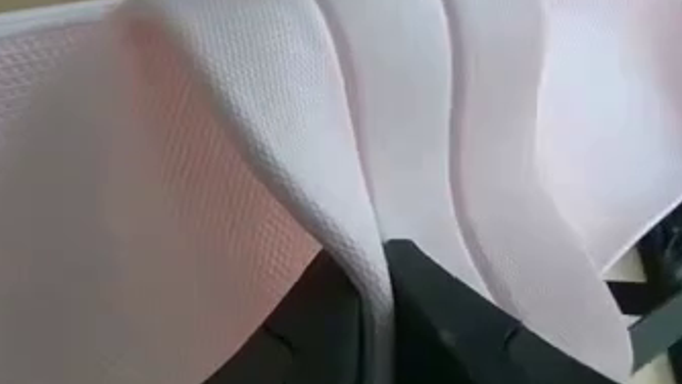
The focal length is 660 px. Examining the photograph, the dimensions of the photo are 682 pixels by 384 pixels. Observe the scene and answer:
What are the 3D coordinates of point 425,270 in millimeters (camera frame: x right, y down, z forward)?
(12, 11, 94)

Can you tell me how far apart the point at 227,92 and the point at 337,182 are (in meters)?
0.020

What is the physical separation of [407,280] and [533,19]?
0.220 ft

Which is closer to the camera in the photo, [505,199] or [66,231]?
[66,231]

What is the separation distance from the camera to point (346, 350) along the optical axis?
0.233 feet

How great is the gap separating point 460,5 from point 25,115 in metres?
0.076

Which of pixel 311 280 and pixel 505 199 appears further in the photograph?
pixel 505 199

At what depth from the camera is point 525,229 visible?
13.8 centimetres

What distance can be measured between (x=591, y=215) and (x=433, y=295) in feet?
0.341

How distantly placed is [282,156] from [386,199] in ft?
0.097

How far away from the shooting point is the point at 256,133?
0.300 ft

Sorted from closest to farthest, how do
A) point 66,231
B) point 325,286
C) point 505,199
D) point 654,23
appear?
point 325,286
point 66,231
point 505,199
point 654,23

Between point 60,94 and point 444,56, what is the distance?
2.58 inches

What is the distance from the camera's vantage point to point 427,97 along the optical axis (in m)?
0.118

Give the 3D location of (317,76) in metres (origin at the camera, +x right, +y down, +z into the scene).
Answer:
(-0.004, -0.017, 0.100)

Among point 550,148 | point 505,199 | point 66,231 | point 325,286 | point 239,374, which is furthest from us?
point 550,148

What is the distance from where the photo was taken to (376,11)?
0.357 feet

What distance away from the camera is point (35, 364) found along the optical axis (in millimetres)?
111

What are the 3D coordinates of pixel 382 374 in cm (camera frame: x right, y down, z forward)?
(0.6, 2.4, 9.1)

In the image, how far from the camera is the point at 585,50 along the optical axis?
0.581 ft

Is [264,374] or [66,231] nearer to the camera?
[264,374]

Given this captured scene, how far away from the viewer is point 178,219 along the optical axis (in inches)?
4.75

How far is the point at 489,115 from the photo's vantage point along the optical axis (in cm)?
12.9
